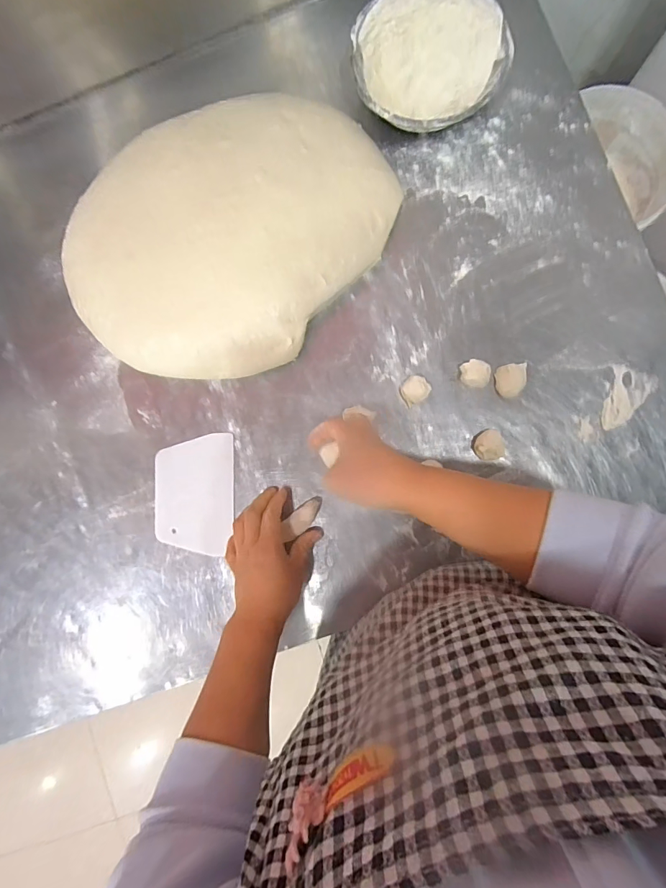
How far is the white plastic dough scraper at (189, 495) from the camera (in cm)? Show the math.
Endpoints: (214, 433), (214, 557)
Real size ≈ 15.6 cm
Size in the image = 557 − 433 = 124 px
Focal length ≈ 410 px
Distance = focal length × real size / size in the image = 410 × 15.6 / 124 = 51.6 cm
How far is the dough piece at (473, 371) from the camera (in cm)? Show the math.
Endpoints: (458, 373), (491, 373)
Real size ≈ 3.9 cm
Size in the image = 491 − 458 = 33 px
Distance = focal length × real size / size in the image = 410 × 3.9 / 33 = 48.5 cm
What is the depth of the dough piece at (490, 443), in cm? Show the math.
Endpoints: (471, 445), (505, 445)
Real size ≈ 4.0 cm
Size in the image = 505 − 471 = 34 px
Distance = focal length × real size / size in the image = 410 × 4.0 / 34 = 48.2 cm
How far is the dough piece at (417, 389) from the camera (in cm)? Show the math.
Endpoints: (402, 399), (427, 381)
Real size ≈ 3.7 cm
Size in the image = √((427 − 402)² + (399 − 381)²) = 31 px
Distance = focal length × real size / size in the image = 410 × 3.7 / 31 = 48.9 cm
